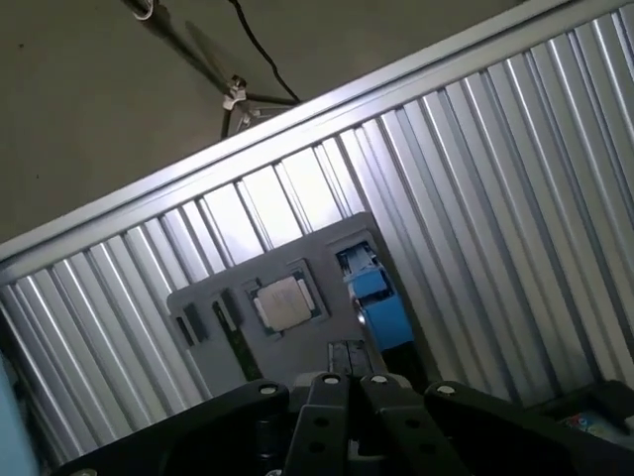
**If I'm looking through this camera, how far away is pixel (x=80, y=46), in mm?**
approx. 1120 mm

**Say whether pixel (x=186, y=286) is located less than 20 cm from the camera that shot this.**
no

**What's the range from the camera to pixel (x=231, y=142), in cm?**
approx. 35.1 cm

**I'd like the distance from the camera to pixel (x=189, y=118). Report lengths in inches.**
approx. 44.6 in

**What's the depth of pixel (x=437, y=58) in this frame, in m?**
approx. 0.339 m

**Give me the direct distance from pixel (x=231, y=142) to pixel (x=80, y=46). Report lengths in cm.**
approx. 109.1 cm

